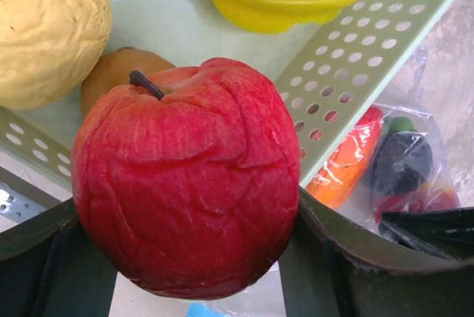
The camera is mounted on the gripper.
Would the brown fruit seen at (129,59) be right of centre in a horizontally flipped copy of this image?
Yes
Suppose a cable pulls the brown fruit seen at (129,59) and the red fruit seen at (186,170) toward the lens at the same speed. Does the red fruit seen at (186,170) arrive first?
Yes
Moving the brown fruit seen at (129,59) away from the photo's centre by pulling: which side is the puller on, right or left?
Left
